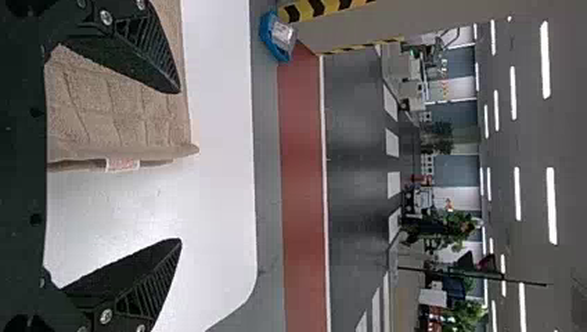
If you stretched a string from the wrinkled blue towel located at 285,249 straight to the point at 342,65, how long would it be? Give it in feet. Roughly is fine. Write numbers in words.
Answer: not in view
Depth to the point at 321,14, please. Give it in feet. Roughly is fine. Write numbers in words.
Answer: seven feet
The point at 349,61 — depth? Give it in feet. Roughly is fine. Write numbers in words.
Answer: thirteen feet
What is the range offset of the point at 483,187 behind the towel located at 118,111? Give it in feet. Roughly is fine. Write numbers in words.
Answer: thirty-nine feet
